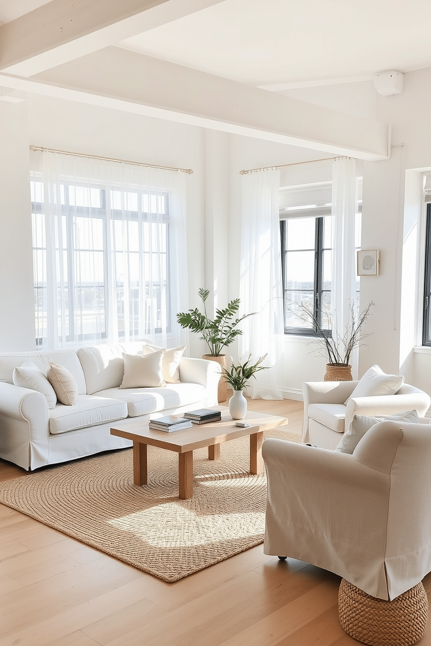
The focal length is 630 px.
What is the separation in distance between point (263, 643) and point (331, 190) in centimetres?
517

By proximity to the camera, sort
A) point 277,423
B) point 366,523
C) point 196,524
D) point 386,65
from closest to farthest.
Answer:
1. point 366,523
2. point 196,524
3. point 277,423
4. point 386,65

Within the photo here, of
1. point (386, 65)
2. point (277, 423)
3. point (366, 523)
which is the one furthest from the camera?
point (386, 65)

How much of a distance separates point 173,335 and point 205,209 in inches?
64.6

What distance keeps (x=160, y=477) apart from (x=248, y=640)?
7.06 ft

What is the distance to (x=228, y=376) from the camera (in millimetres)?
4711

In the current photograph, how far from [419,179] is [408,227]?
0.52 meters

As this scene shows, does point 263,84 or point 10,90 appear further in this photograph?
point 263,84

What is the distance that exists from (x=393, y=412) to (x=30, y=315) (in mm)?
3419

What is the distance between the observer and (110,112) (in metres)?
6.70

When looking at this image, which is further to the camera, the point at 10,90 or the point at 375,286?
the point at 375,286

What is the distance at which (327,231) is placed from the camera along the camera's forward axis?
23.3 ft

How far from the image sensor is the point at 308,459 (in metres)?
2.93

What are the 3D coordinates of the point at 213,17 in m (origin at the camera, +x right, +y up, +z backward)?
(-0.02, 2.17, -4.47)

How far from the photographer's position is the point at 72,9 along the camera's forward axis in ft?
10.3

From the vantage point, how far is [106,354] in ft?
19.3

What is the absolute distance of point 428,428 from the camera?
8.84 feet

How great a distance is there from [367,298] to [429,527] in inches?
149

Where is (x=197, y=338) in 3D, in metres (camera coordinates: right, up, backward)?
(-0.23, -0.19, -7.70)

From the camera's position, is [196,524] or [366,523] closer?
[366,523]

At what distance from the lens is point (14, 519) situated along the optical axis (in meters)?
3.81

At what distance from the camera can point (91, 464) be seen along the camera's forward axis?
492 cm

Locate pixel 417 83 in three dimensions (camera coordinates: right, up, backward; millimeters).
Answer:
(1905, 2264, -5962)
